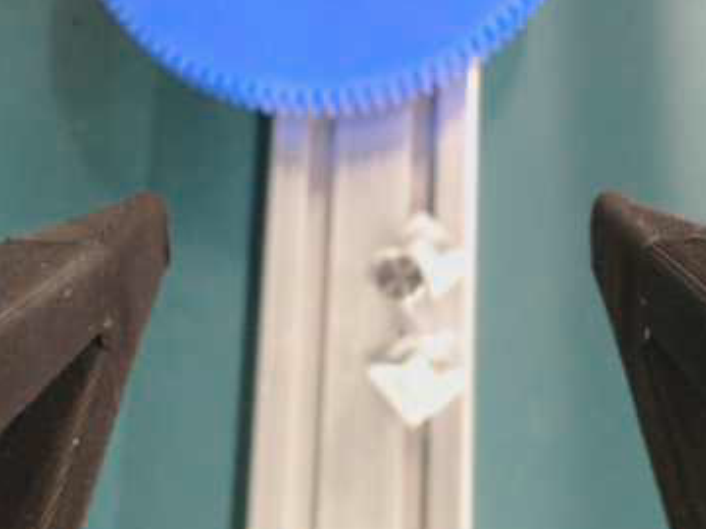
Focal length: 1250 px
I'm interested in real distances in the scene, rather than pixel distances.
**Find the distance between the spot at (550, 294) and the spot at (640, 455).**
53 mm

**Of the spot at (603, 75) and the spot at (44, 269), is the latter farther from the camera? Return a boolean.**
false

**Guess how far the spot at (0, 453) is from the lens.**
136 mm

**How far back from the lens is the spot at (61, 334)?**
129 mm

